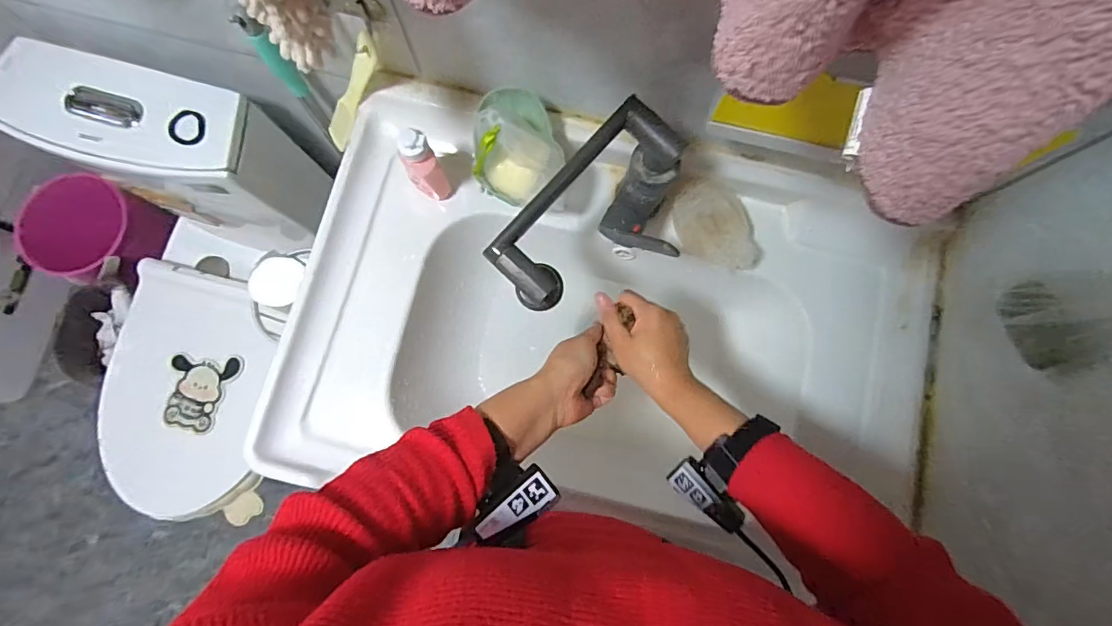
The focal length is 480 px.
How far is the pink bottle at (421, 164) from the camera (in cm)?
53.0
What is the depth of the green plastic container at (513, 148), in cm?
50.5
